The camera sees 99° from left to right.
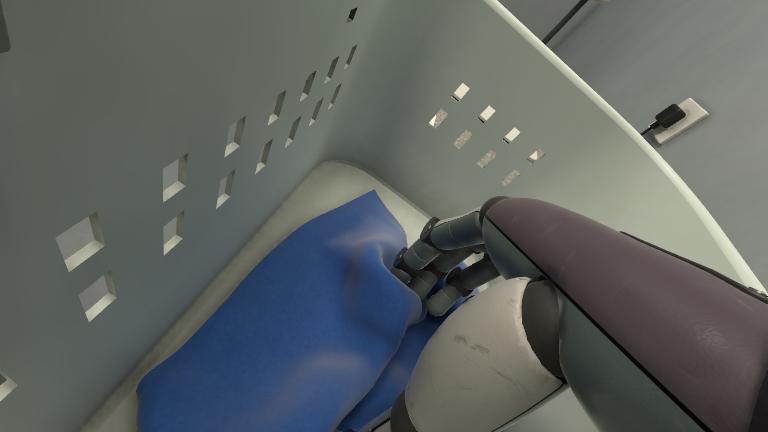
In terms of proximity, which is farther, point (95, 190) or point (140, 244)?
point (140, 244)

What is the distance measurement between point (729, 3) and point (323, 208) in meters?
1.089

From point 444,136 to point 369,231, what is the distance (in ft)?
0.326

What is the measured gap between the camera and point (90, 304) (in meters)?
0.869

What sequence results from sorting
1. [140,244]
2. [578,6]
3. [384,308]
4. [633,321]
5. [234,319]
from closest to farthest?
[633,321]
[140,244]
[234,319]
[384,308]
[578,6]

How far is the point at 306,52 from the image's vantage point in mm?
122

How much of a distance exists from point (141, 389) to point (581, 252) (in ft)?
0.543

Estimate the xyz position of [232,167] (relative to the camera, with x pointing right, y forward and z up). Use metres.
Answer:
(-0.054, 0.119, 0.017)

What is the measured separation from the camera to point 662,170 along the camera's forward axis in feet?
0.738

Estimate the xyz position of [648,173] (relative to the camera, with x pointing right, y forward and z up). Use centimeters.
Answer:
(18.4, 23.0, 3.0)

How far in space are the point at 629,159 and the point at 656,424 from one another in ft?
0.792

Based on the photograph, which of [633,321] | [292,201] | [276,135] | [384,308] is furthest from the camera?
[292,201]

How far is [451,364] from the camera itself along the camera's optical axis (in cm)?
8.4

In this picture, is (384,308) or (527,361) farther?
(384,308)

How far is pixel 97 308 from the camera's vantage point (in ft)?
0.299

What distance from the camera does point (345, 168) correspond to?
0.964 feet

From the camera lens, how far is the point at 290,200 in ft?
0.787

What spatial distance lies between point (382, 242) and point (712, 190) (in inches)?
23.59

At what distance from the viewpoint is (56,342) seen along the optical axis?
0.263 feet

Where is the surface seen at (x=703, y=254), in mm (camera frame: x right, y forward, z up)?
(177, 184, -21)

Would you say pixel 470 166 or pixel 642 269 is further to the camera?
pixel 470 166

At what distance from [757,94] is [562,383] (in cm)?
79.6

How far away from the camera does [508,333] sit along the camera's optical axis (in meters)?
0.076
